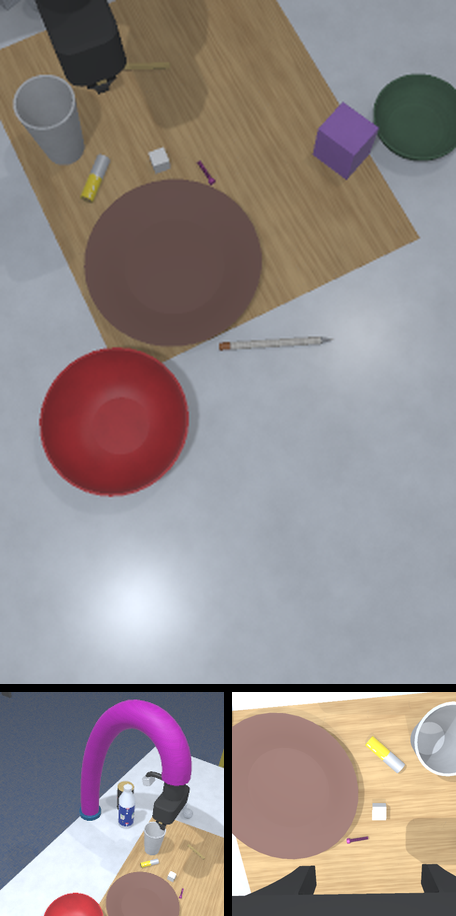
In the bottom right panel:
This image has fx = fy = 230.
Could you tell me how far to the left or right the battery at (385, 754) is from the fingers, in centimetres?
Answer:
Maybe 2.6cm right.
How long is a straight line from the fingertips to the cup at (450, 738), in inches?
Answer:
Around 10.5in, I'd say.
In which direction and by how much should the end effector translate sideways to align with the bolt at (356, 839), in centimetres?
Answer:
That's 2.0cm left.
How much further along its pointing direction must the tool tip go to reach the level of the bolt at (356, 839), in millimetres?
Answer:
256mm more.
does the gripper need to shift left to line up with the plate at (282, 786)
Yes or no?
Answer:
yes
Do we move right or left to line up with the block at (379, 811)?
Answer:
My answer: right.
